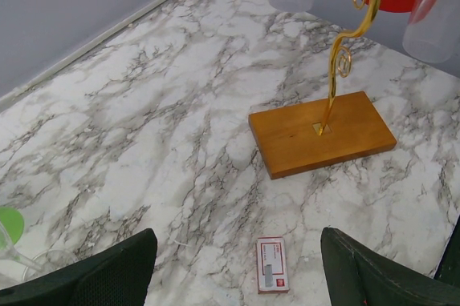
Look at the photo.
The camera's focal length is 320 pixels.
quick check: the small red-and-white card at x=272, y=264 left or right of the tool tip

right

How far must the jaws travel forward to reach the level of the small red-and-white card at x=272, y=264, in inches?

4.3

